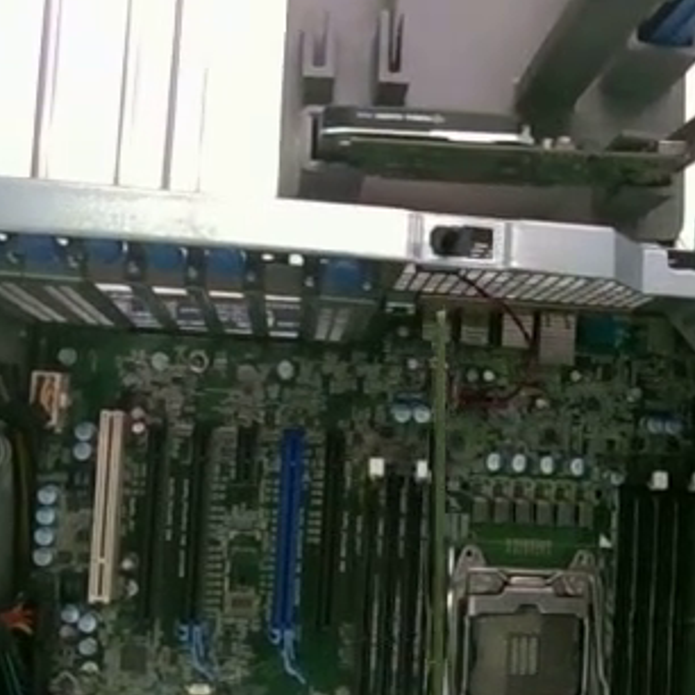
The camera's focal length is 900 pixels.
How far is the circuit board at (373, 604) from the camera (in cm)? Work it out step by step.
Actual span ≈ 27.8 cm
Edge pixels: (55, 622), (649, 589)
Apparent span = sqrt((649 - 55)^2 + (622 - 589)^2) = 595 px
Distance = focal length * actual span / apparent span = 900 * 27.8 / 595 = 42.1 cm
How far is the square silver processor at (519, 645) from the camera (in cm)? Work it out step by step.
Actual span ≈ 7.0 cm
Edge pixels: (455, 645), (598, 645)
Apparent span = 598 - 455 = 143 px
Distance = focal length * actual span / apparent span = 900 * 7.0 / 143 = 44.1 cm
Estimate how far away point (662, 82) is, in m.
0.448
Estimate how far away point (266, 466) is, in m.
0.416
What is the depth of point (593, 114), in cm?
45.5
